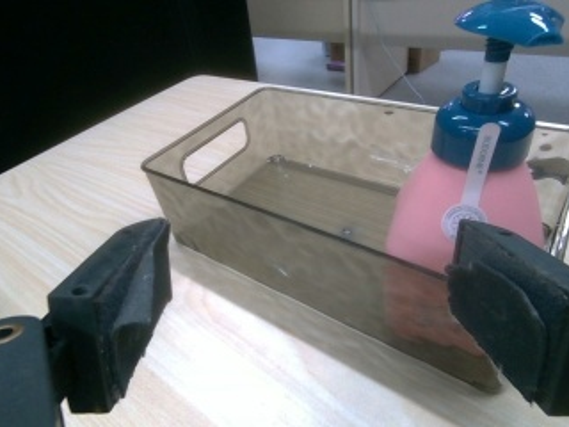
The Euclidean distance from the spot at column 416, row 303 to the smoky translucent bin at column 280, row 191 measures 20.0 centimeters.
In the depth comparison of the spot at column 555, row 57 and the spot at column 466, row 120, the closer one is the spot at column 466, row 120.
Depth-wise, the smoky translucent bin at column 280, row 191 exceeds the pink soap bottle at column 466, row 201 by 20.4 centimeters.
The distance between the lens and the spot at column 386, row 180 is 35.0 centimeters.
The spot at column 228, row 200 appears at a camera distance of 23.5 centimeters.
Seen from the camera, the spot at column 541, row 162 lies at a depth of 26.3 centimeters.
When the spot at column 543, row 362 and the spot at column 416, row 303 are compared by distance to the camera, the closer is the spot at column 543, row 362.
